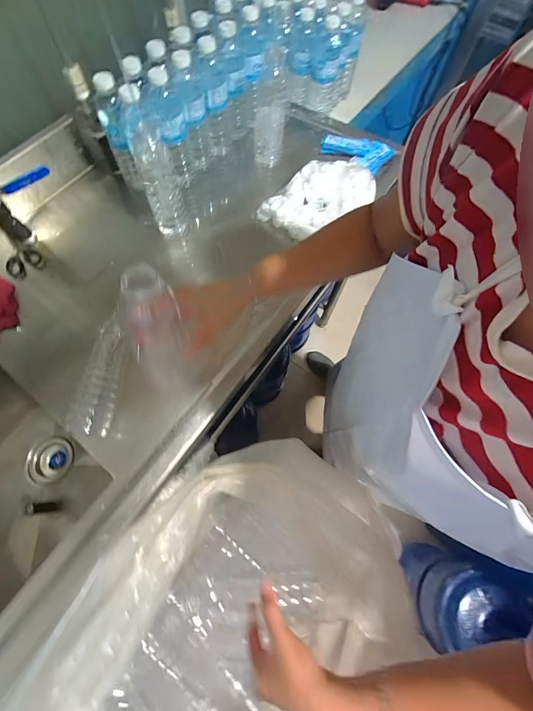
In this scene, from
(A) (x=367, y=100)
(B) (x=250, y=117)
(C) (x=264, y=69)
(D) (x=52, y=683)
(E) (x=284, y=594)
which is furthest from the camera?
(A) (x=367, y=100)

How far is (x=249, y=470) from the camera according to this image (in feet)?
1.420

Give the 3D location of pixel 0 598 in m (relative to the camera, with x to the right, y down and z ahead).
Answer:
(-0.650, 0.582, 0.741)

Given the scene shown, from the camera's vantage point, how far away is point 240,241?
0.616m

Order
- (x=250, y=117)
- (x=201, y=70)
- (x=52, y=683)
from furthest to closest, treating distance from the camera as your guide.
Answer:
1. (x=250, y=117)
2. (x=201, y=70)
3. (x=52, y=683)

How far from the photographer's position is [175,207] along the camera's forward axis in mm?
539

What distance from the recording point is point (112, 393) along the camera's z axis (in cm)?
46.8

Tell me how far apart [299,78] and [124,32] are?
72.5 centimetres

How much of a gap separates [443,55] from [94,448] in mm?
1721

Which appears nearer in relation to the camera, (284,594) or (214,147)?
(284,594)

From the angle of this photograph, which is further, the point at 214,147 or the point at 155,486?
the point at 214,147

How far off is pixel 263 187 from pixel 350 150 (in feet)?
0.754

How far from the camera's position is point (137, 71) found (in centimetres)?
48.5

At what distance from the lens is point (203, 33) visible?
53.0cm

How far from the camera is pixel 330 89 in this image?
2.386 ft

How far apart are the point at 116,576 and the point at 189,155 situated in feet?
2.405

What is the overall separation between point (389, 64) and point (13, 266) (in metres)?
1.462

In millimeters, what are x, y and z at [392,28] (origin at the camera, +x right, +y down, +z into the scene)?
(433, -1147, 1026)

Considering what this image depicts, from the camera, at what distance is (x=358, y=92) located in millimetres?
1177

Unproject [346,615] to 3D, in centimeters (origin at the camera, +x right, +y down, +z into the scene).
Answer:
(9.2, 30.6, 39.4)

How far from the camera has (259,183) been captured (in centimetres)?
66.6

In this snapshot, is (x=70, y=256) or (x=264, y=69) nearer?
(x=264, y=69)

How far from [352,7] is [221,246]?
0.628 meters
